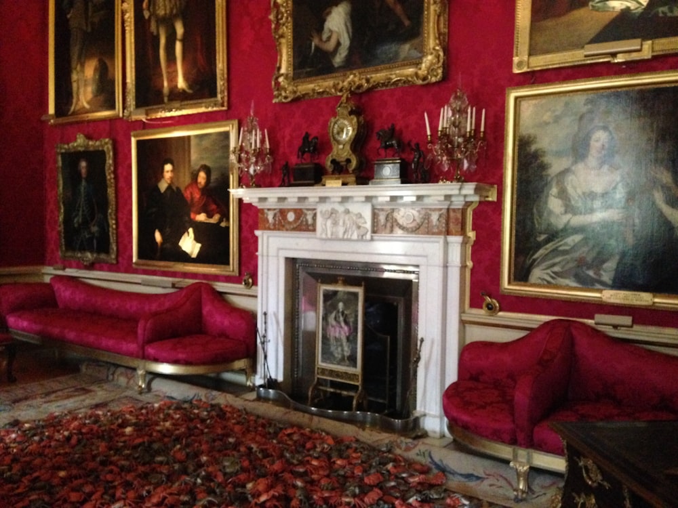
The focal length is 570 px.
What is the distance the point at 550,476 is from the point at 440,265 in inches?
66.1

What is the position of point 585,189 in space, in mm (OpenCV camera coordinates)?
(1772, -461, 4117)

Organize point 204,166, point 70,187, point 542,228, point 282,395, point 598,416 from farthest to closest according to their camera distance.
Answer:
point 70,187, point 204,166, point 282,395, point 542,228, point 598,416

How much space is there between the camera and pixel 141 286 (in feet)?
23.0

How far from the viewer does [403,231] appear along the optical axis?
4.73m

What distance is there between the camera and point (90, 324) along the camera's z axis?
636cm

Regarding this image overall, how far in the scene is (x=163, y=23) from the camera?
655cm

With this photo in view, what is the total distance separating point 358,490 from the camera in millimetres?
3352

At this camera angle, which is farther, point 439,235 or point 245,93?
point 245,93

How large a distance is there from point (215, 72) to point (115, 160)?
6.62 feet

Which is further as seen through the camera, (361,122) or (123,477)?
(361,122)

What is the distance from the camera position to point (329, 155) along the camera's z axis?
5215mm

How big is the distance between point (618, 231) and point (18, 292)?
22.1 feet

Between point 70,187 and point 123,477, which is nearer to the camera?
point 123,477

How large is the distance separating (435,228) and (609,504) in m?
2.79

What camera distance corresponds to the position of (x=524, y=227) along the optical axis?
14.3 feet

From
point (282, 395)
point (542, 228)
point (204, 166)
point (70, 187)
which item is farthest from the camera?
point (70, 187)

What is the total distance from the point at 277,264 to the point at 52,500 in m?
2.83

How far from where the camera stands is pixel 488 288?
4.55 metres

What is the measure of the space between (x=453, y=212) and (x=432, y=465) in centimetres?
189

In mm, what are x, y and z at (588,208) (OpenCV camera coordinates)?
(1793, -329, 4109)

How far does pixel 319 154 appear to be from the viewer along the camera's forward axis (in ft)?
17.9

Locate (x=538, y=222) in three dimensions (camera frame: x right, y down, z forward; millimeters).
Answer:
(1504, -237, 4312)
